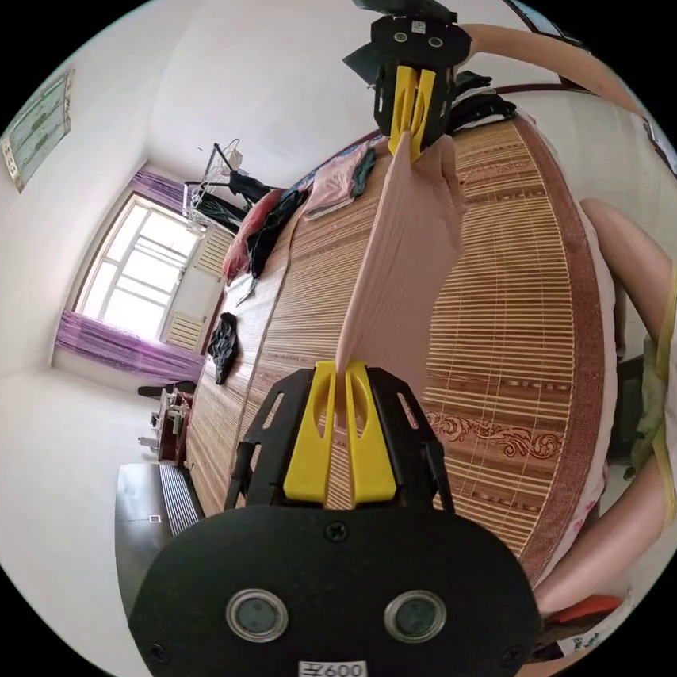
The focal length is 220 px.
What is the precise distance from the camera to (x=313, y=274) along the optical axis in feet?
3.64

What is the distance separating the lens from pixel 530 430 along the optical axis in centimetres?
35.6

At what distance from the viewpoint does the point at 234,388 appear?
53.64 inches

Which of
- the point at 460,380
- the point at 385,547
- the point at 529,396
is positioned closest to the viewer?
the point at 385,547

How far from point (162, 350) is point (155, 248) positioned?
192.9 centimetres

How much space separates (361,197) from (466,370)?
954 millimetres

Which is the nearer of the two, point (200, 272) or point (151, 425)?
point (151, 425)

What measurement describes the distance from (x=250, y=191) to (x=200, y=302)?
92.50 inches

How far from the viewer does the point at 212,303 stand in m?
4.08

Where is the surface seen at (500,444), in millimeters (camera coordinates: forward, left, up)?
(393, -371, -229)

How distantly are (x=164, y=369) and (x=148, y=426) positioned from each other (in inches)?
48.00

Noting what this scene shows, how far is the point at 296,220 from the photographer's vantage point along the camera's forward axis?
1.40 m

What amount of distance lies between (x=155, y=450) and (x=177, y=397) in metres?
0.84

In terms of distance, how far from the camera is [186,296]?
12.317ft

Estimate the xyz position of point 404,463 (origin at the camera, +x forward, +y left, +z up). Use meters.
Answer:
(0.066, -0.023, -0.042)

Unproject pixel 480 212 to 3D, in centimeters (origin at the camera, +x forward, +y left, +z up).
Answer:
(58.4, -45.3, 41.5)

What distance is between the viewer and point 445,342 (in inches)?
22.15

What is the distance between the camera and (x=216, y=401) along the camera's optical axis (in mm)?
1541

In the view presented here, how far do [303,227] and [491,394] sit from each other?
4.329ft

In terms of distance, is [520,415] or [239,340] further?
[239,340]

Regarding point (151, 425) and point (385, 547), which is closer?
point (385, 547)

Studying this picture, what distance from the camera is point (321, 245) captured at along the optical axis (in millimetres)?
1129

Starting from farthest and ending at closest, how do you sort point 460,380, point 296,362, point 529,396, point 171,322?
point 171,322 > point 296,362 > point 460,380 > point 529,396
